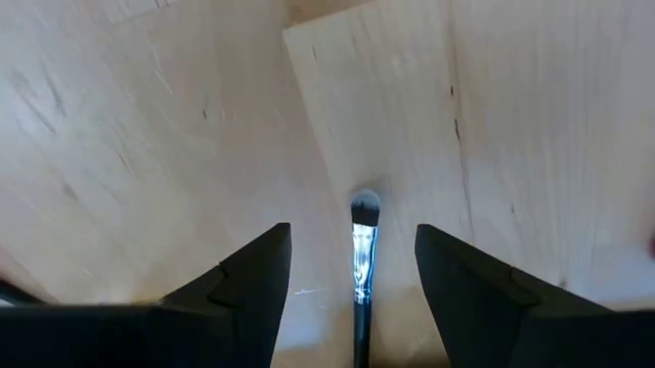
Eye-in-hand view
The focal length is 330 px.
Q: how far ahead along the gripper direction is the thin brush
(Unit: millimeters)
A: 17
Q: how much do i slide the jaws over and up or down so they're lined up on the thin brush
(Unit: millimeters)
A: 4 right, then 5 up
